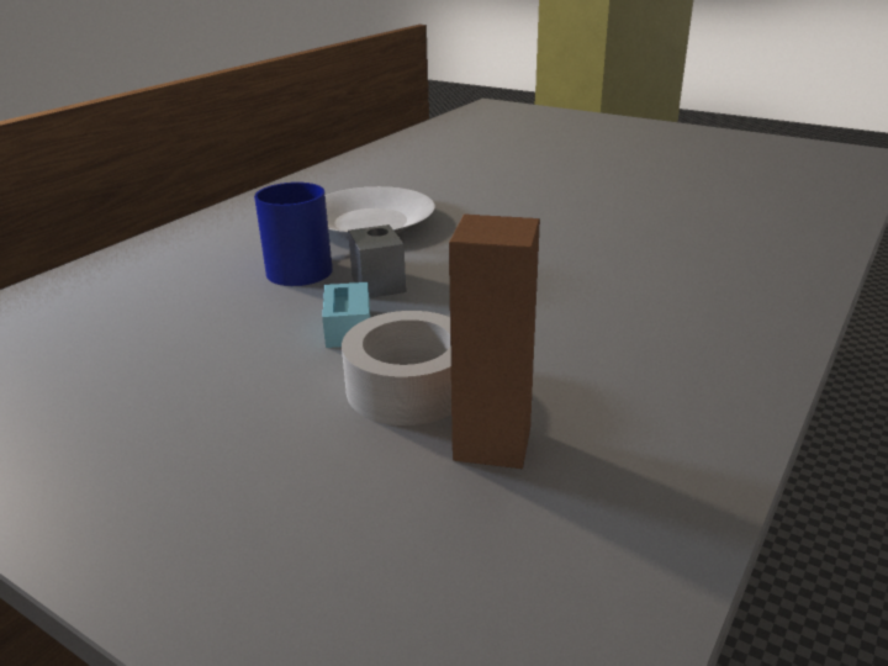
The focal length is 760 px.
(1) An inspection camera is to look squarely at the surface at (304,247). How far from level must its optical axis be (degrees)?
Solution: 0 degrees
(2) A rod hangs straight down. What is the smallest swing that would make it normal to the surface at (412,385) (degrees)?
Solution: 90 degrees
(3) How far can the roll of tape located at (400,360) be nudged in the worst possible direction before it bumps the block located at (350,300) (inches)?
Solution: 1.2in
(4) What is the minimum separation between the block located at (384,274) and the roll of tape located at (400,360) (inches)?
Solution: 5.0in
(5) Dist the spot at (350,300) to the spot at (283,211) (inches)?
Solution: 5.5in
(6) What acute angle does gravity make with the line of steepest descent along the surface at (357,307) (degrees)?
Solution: 90 degrees
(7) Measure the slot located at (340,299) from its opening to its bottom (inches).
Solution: 0.4in
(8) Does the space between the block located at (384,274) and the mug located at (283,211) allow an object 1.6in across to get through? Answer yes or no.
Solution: no
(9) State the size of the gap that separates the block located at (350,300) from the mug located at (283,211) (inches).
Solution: 3.0in
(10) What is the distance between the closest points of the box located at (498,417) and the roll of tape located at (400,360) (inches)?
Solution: 0.6in
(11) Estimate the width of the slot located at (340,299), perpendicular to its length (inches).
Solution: 0.6in
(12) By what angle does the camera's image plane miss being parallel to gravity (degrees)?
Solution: 30 degrees
